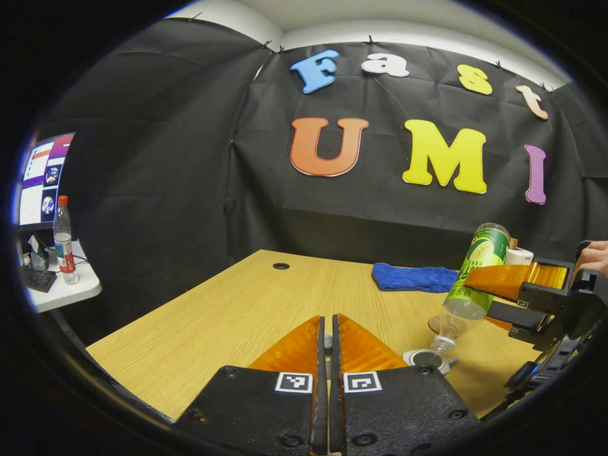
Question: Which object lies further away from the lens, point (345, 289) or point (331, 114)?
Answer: point (331, 114)

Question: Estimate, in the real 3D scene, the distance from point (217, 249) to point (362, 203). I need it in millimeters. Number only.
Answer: 640

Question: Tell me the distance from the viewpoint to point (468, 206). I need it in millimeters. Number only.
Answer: 561

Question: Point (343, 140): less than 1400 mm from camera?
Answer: Yes.

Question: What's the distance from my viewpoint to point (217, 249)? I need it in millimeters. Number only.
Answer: 847

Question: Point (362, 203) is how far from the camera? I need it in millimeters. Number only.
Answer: 702

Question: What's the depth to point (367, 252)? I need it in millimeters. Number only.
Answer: 711

